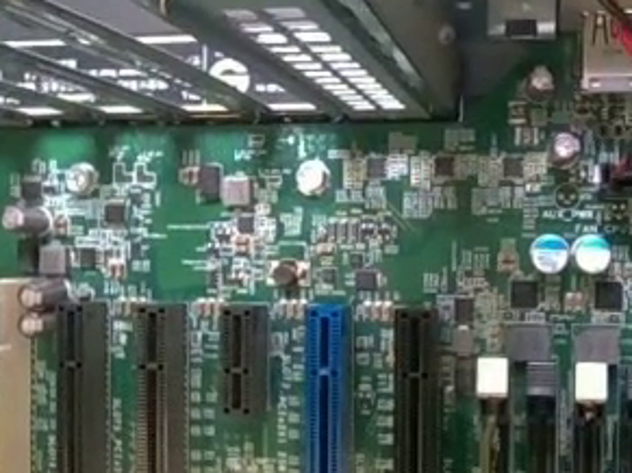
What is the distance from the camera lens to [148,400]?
0.672 ft

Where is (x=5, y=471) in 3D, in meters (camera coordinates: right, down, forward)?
(-0.073, 0.056, 0.213)

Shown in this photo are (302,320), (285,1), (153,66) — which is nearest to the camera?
(285,1)

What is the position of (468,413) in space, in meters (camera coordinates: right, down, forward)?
(0.035, 0.041, 0.194)

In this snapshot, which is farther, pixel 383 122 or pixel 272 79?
pixel 383 122

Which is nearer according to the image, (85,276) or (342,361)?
(342,361)

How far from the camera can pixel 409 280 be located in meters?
0.199

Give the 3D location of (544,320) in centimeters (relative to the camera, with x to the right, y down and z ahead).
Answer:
(5.2, 1.9, 19.0)

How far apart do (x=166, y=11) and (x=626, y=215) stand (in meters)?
0.120

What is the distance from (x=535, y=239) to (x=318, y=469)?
0.072 m

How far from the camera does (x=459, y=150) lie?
196 mm

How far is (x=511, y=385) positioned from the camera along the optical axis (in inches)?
7.46

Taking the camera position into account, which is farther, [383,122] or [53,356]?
[53,356]

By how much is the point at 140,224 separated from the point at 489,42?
0.095 metres

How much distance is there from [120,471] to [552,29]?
0.146 metres

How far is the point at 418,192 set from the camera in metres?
0.198

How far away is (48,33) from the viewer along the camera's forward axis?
0.428 feet

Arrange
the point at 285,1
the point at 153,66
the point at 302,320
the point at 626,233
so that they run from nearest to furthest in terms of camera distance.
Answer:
the point at 285,1 → the point at 153,66 → the point at 626,233 → the point at 302,320

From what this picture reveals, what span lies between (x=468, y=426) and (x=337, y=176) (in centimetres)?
6.6

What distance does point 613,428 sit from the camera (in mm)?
183

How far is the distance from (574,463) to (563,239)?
5.0 cm

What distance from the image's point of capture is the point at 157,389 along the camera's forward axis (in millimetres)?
206

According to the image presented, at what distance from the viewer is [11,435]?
0.706 feet
